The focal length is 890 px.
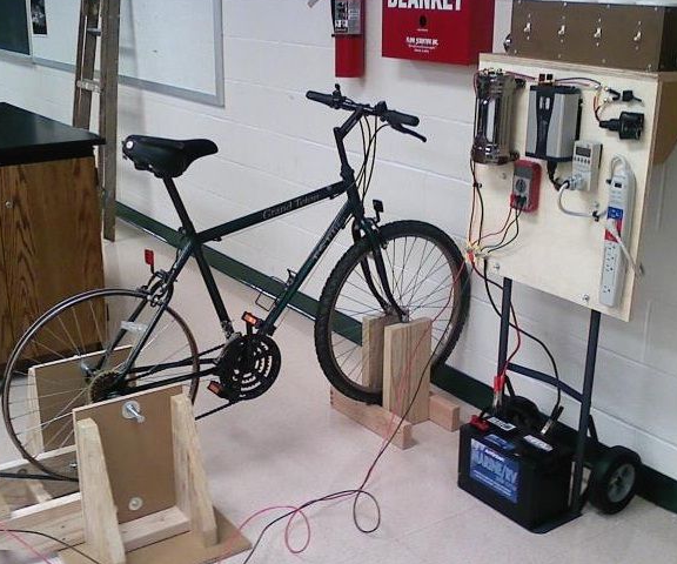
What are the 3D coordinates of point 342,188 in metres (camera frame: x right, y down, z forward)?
(0.01, -0.31, 2.97)

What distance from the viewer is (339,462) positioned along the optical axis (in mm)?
2903

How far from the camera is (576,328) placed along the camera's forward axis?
283 centimetres

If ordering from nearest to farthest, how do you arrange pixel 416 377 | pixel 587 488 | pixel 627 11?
pixel 627 11 < pixel 587 488 < pixel 416 377

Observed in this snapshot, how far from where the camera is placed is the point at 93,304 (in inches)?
133

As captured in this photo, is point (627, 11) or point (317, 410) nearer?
point (627, 11)

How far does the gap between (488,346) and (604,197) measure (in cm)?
107

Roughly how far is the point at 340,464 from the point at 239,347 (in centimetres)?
50

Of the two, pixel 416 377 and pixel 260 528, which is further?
pixel 416 377

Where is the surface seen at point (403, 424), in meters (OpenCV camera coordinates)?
(0.22, 0.48, 3.01)

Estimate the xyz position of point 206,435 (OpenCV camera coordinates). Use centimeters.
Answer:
(-45, 53, 306)

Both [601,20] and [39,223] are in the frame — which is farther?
[39,223]

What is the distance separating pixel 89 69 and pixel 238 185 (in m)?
1.58

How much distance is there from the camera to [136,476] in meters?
2.40

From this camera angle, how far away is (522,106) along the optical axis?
7.89ft

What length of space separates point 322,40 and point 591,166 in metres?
1.77

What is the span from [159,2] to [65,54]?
57.1 inches

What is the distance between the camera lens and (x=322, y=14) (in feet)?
12.0

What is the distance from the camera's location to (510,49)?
8.10ft

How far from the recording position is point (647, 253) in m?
2.57

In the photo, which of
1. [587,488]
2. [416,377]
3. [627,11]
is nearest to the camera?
[627,11]

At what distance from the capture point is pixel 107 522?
2269 mm

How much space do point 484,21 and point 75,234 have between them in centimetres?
172
